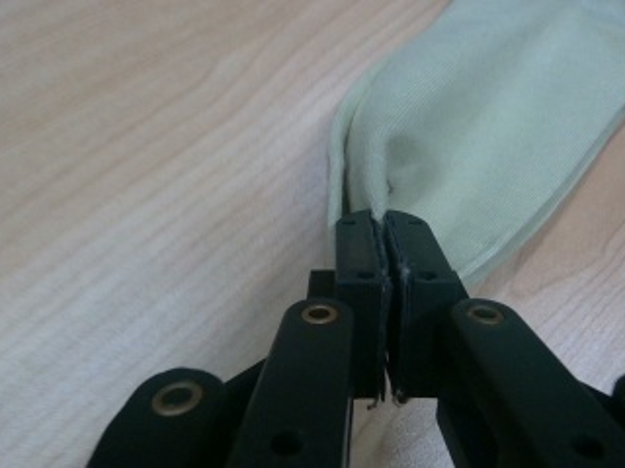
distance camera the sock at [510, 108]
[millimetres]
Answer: Roughly 138 mm
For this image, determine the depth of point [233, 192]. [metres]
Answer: Roughly 0.138 m
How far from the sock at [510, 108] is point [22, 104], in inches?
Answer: Roughly 6.6 in
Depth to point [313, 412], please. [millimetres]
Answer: Roughly 53 mm
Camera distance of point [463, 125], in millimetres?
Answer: Roughly 133 mm
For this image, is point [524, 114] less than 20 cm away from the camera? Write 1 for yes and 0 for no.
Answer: 1
